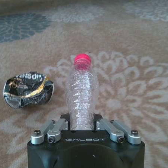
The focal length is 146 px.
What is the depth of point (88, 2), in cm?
94.2
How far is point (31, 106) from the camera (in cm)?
31.2
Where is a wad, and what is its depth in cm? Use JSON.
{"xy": [27, 90], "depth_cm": 29.8}
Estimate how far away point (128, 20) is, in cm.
67.0
